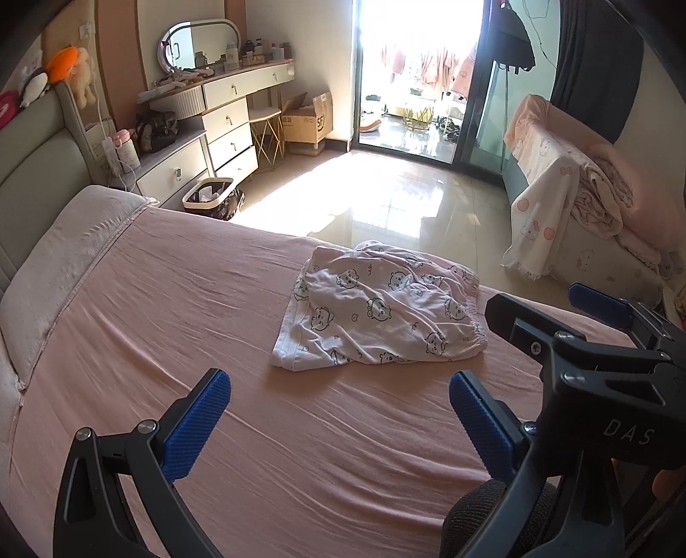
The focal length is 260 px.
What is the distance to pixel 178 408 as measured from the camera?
0.252ft

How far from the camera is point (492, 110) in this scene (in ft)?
4.396

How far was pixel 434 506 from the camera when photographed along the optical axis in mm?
258

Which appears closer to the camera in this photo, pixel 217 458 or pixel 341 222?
pixel 217 458

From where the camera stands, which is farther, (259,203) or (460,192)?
(460,192)

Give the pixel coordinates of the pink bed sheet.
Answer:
(171, 300)

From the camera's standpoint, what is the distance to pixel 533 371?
13.97 inches

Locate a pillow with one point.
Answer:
(72, 257)

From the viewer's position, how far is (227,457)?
1.005ft

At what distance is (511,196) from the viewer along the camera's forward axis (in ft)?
4.229

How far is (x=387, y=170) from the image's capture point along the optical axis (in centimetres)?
162.9

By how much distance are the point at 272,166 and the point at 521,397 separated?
5.823ft

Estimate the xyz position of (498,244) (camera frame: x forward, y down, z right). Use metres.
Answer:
(1.254, -0.276, 0.879)

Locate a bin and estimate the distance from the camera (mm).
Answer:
[210, 198], 1016 mm

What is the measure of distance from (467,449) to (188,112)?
4.743 ft

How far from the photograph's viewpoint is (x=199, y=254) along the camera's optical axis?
517mm

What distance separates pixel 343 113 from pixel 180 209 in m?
1.278

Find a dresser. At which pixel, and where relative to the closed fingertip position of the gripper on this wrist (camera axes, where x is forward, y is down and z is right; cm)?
(227,115), offset (90.4, -94.2, -57.1)

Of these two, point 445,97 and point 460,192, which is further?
point 445,97

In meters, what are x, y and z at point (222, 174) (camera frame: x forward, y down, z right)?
(1.204, -0.633, -0.620)

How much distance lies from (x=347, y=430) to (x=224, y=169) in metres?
1.376
